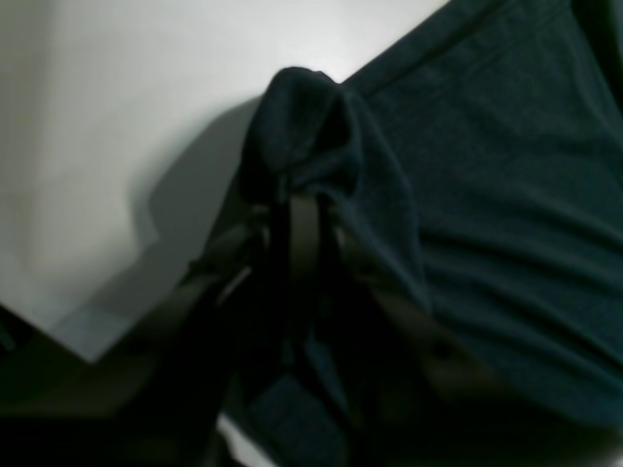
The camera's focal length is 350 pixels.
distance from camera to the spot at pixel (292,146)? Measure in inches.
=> 5.0
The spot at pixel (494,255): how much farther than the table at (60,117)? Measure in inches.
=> 3.2
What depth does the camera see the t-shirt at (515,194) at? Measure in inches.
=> 8.3
